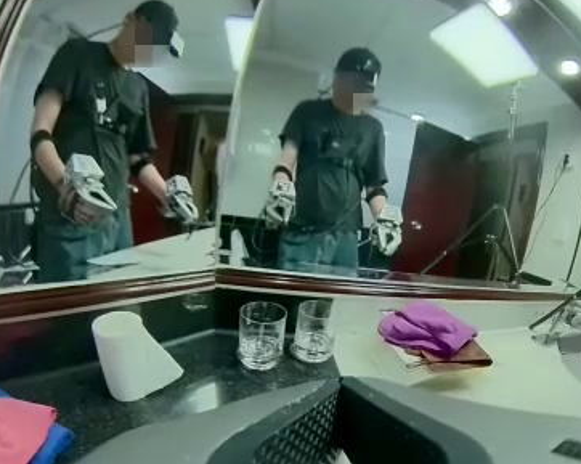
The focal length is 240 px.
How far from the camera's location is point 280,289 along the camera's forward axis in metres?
0.460

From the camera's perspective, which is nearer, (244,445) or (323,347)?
(244,445)

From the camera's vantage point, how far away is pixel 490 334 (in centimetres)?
50.5

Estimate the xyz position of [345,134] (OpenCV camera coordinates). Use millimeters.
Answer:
(230, -434, 1012)

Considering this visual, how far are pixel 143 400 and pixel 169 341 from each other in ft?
0.466

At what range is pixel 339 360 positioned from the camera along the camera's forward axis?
40.3 centimetres

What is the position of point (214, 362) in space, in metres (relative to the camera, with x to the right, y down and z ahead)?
(-0.134, 0.213, 0.372)

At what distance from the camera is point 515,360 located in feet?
1.230

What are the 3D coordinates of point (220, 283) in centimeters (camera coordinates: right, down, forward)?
(-13.3, 9.5, 45.4)

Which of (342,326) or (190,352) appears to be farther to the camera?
(342,326)

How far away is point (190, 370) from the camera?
0.344 meters

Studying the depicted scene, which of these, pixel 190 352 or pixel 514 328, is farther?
pixel 514 328

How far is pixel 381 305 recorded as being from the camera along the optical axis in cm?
47.5

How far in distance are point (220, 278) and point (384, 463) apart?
1.411ft

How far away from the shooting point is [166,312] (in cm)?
39.6

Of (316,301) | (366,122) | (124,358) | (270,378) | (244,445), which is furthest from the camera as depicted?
(366,122)

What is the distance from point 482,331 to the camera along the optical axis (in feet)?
1.693

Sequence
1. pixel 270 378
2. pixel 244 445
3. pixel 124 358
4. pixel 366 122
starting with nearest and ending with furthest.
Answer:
pixel 244 445 → pixel 124 358 → pixel 270 378 → pixel 366 122

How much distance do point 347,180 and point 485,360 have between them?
2.848ft

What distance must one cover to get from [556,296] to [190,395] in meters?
1.096

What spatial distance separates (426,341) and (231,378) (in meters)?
0.333

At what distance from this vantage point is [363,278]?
0.481 meters

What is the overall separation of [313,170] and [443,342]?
84.8 cm
